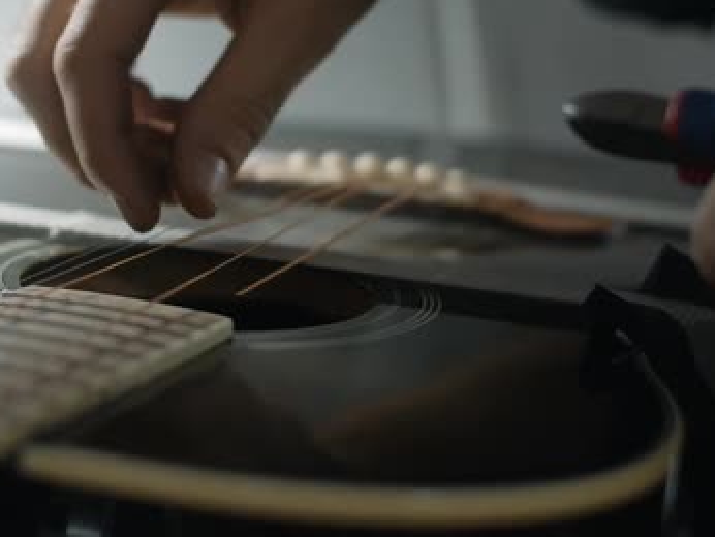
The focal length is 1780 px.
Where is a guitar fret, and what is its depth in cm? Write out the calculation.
Position in the image: (108, 308)
Endpoints: (3, 296), (207, 314)
Span in the image = sqrt((207 - 3)**2 + (314 - 296)**2) = 205 px
Actual span ~ 5.2 cm
Depth = focal length * actual span / span in the image = 1780 * 5.2 / 205 = 45.2 cm
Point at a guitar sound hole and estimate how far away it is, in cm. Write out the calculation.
Position in the image: (224, 286)
Endpoints: (29, 269), (372, 302)
Span in the image = sqrt((372 - 29)**2 + (302 - 269)**2) = 345 px
Actual span ~ 9.9 cm
Depth = focal length * actual span / span in the image = 1780 * 9.9 / 345 = 51.1 cm
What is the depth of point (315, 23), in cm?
54.5
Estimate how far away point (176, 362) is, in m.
0.423
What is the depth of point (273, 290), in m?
0.511
